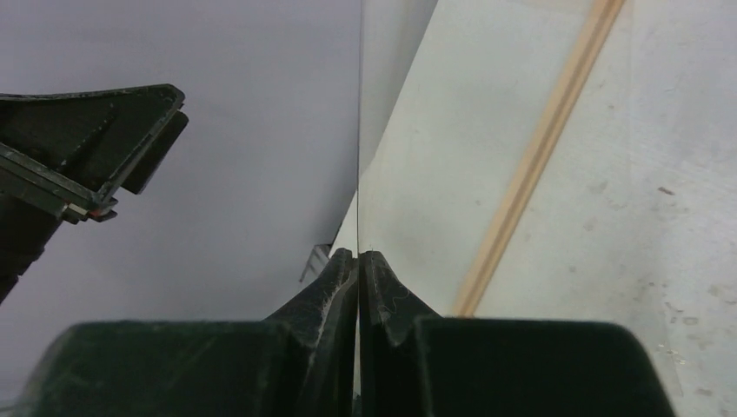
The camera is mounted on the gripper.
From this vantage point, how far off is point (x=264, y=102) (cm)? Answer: 54.3 cm.
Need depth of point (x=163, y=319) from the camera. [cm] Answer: 63.2 cm.
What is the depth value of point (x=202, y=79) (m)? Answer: 0.482 m.
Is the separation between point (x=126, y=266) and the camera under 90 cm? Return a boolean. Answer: True
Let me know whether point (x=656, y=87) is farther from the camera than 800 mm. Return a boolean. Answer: False
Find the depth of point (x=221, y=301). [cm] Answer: 68.0 cm.
